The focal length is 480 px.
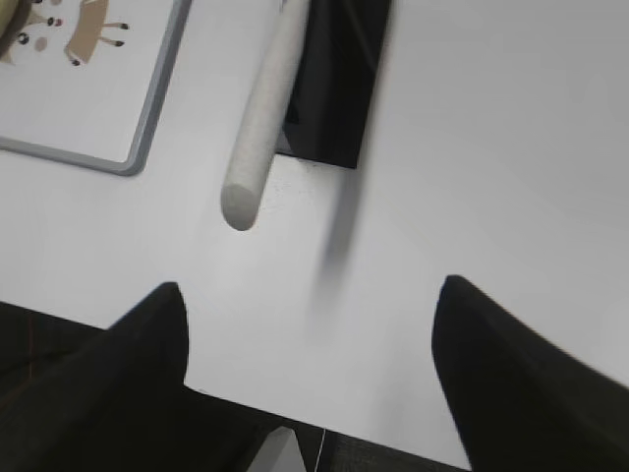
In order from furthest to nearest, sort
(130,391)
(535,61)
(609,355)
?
(535,61)
(609,355)
(130,391)

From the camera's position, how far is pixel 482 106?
36.9cm

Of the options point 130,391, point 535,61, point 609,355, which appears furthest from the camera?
point 535,61

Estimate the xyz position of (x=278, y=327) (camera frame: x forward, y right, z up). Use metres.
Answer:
(0.355, -0.028, -0.081)

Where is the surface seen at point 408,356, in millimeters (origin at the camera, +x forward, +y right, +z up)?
(346, 66, -99)

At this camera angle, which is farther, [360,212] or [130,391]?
[360,212]

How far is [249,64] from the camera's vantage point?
39.0 cm

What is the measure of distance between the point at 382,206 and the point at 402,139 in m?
0.054

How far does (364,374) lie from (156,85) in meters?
0.274

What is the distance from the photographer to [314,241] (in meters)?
0.363

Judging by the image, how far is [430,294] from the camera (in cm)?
35.1

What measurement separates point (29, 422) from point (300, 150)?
0.304 m

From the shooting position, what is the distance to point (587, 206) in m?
0.351

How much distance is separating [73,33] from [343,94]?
23.0cm

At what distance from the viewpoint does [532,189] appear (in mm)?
356

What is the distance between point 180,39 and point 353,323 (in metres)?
0.267

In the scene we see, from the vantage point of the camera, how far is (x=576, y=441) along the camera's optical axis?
0.066 m

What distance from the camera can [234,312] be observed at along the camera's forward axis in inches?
14.17

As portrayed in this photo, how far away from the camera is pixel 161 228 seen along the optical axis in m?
0.374

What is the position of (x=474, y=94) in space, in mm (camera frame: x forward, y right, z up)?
(371, 121, 94)

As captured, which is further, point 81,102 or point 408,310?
point 81,102

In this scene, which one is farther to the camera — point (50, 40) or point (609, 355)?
point (50, 40)

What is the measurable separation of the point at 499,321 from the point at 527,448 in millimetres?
22
